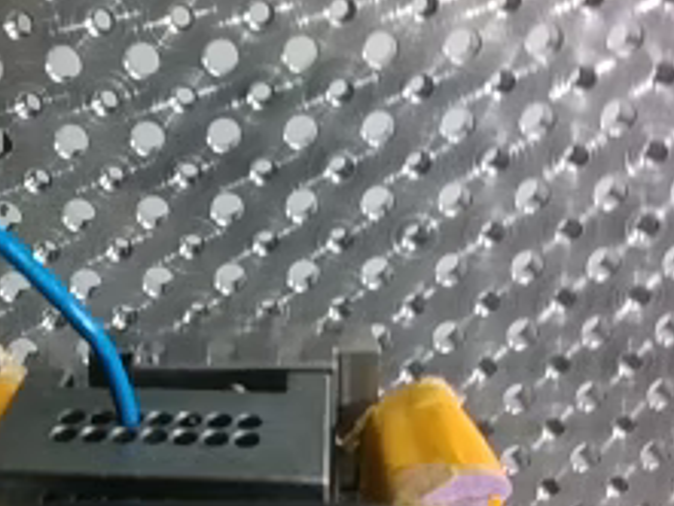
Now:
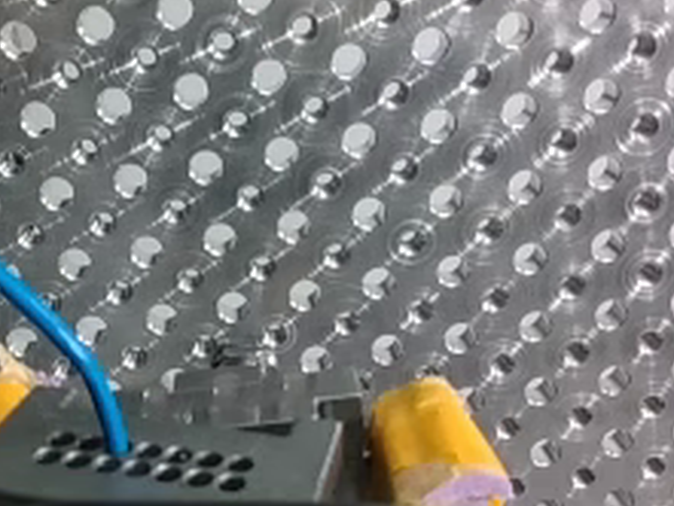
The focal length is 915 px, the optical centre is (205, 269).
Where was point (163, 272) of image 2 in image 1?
[166, 235]
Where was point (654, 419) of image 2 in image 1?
[624, 438]
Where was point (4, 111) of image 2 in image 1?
[29, 53]
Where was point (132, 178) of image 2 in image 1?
[149, 137]
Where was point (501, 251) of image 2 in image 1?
[500, 256]
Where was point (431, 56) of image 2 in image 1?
[460, 55]
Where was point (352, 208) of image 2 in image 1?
[361, 195]
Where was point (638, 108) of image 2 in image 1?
[650, 134]
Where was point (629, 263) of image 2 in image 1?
[621, 284]
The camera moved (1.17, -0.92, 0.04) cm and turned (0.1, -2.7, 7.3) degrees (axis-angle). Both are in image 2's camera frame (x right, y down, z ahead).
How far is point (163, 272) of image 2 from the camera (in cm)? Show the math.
Same point in image 1: (166, 235)
Lens distortion: small
Without the rotation = (166, 235) rotated by (-0.1, 2.7, -7.3) degrees = (205, 239)
Shift in x = 205 - 163 = 42 px
Pixels from centre = 205 - 205 = 0 px
Depth = (focal length * move right - pixels from centre * move ahead) / shift = (915 * 1.17 - 0 * 0.04) / 42 = (1070.55 - 0) / 42 = 1070.55 / 42 = 25.5 cm
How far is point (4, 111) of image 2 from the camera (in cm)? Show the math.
Same point in image 1: (29, 53)
Lens distortion: small
Without the rotation = (29, 53) rotated by (-0.1, 2.7, -7.3) degrees = (48, 78)
Shift in x = 48 - 4 = 44 px
Pixels from centre = 48 - 205 = -157 px
Depth = (focal length * move right - pixels from centre * move ahead) / shift = (915 * 1.17 - (-157) * 0.04) / 44 = (1070.55 - (-6.28)) / 44 = 1076.83 / 44 = 24.5 cm
